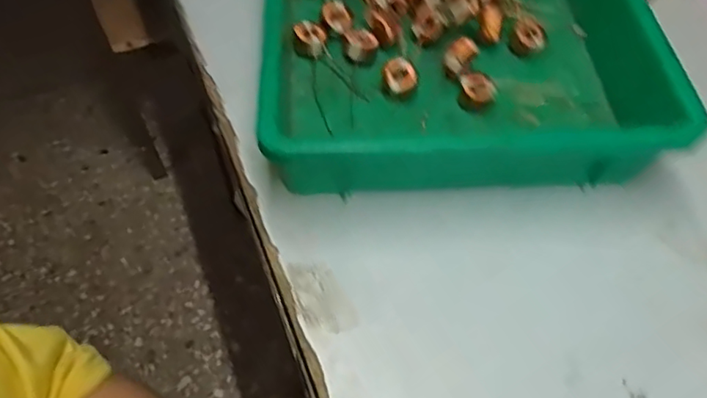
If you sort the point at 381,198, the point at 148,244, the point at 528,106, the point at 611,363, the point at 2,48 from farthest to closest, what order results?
the point at 2,48, the point at 148,244, the point at 528,106, the point at 381,198, the point at 611,363

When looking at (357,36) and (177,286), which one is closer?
(357,36)

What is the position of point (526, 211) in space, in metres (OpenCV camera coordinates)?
(0.103, 0.008, 0.344)

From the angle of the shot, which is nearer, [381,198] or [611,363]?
[611,363]

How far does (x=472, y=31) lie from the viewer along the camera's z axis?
44.0 centimetres

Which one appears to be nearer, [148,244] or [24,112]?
[148,244]

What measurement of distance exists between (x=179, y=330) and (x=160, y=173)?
0.346 meters

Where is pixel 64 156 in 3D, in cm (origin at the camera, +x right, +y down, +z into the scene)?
(-63.8, -9.5, 127.8)

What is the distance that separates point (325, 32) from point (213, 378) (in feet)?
2.465

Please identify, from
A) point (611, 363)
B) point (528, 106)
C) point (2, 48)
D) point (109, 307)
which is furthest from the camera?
point (2, 48)

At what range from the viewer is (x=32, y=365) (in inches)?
10.64

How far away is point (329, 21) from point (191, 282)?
78.2cm

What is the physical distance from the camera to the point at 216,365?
3.368ft

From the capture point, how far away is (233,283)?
45.17 inches

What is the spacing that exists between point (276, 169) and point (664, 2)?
350mm

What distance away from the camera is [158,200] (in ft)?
3.942

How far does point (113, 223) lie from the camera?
3.786 ft

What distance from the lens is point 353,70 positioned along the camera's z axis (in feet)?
1.337

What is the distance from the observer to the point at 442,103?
396 mm

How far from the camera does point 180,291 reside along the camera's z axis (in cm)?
107.9

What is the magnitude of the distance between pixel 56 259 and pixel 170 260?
0.223 m

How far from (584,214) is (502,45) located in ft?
0.488

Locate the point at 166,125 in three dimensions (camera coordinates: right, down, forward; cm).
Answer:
(-41.3, -16.1, 127.5)
